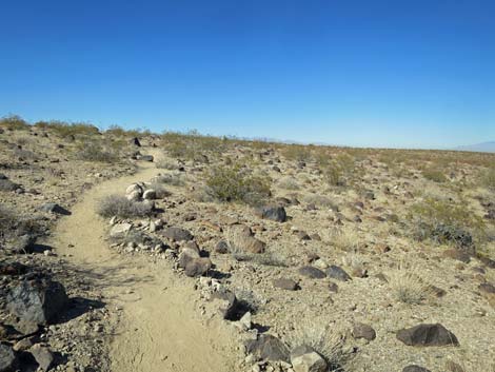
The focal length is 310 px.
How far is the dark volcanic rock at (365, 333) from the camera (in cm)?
421.9
